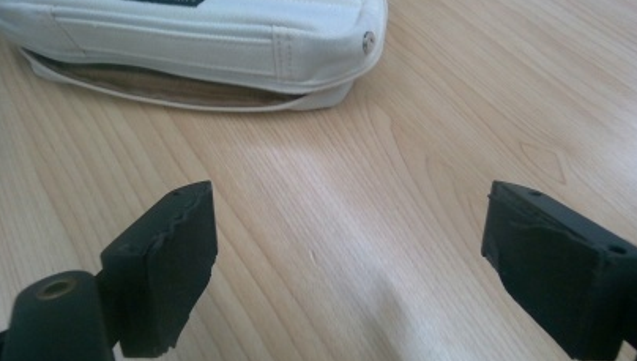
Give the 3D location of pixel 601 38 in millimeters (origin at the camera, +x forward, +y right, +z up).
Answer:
(233, 195, 98)

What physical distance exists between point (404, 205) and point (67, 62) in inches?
8.26

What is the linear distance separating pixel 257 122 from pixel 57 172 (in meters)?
0.112

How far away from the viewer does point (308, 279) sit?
162 mm

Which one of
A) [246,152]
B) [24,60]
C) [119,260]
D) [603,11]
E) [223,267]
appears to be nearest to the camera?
[119,260]

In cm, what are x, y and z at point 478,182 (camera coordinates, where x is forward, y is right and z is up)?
(18.5, 8.7, -0.1)

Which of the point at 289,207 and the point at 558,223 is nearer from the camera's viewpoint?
the point at 558,223

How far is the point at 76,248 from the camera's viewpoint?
0.551 feet

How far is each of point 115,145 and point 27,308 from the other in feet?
0.525

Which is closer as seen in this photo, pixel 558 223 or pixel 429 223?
pixel 558 223

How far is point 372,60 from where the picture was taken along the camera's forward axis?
18.5 centimetres

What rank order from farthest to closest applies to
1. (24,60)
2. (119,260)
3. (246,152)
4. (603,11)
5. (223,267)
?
1. (603,11)
2. (24,60)
3. (246,152)
4. (223,267)
5. (119,260)

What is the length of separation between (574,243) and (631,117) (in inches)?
7.88

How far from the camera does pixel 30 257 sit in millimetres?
166

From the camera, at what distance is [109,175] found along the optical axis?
0.186m

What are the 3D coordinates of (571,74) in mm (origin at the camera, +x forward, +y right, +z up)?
(218, 163, 68)

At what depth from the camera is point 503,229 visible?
0.285 ft

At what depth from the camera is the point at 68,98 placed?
20.9 cm

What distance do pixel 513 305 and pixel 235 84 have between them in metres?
0.178

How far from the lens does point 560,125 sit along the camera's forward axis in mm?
201

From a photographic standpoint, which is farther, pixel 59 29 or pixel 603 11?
pixel 603 11

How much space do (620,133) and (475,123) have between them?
8.5 cm

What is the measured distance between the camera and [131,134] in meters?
0.198
